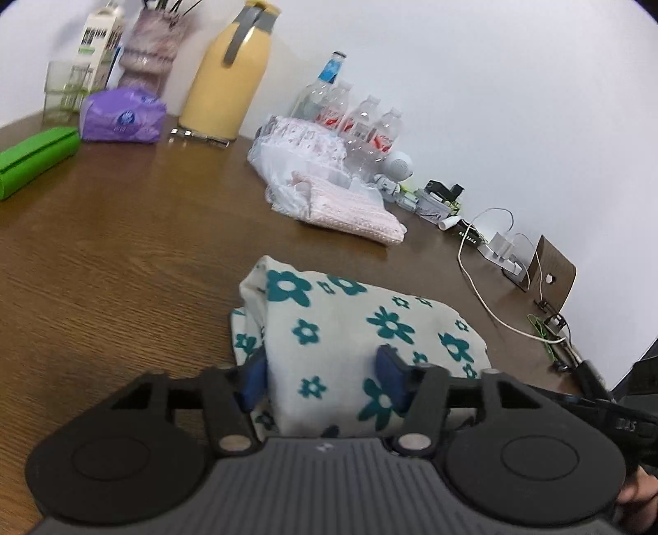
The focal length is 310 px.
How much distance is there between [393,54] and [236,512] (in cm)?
81.2

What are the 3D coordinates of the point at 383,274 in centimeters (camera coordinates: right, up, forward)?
(7.4, 0.5, 39.6)

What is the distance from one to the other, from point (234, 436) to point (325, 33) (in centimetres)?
75.8

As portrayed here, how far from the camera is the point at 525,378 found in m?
0.36

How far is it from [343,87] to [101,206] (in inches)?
23.49

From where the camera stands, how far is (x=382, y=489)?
47mm

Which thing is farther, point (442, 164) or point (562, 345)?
point (442, 164)

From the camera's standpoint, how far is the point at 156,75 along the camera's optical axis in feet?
1.57

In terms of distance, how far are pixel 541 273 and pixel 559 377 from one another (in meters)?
0.58

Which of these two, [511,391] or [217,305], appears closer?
[511,391]

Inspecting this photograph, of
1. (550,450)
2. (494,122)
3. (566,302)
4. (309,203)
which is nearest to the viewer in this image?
(550,450)

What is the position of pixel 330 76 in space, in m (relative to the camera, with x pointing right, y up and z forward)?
(0.008, 0.410, 0.528)

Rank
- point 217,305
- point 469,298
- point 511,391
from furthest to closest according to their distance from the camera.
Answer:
point 469,298 → point 217,305 → point 511,391

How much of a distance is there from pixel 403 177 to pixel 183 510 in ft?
2.64

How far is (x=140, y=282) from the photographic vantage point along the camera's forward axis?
0.19 m

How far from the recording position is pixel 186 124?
51.4 centimetres

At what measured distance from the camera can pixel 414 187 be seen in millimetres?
820

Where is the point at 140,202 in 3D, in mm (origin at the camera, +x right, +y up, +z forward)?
(-189, 77, 264)

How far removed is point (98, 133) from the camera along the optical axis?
300mm

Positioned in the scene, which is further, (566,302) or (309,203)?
(566,302)

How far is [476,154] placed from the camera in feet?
2.51

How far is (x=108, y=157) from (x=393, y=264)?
0.43 meters

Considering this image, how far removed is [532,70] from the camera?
59.8cm
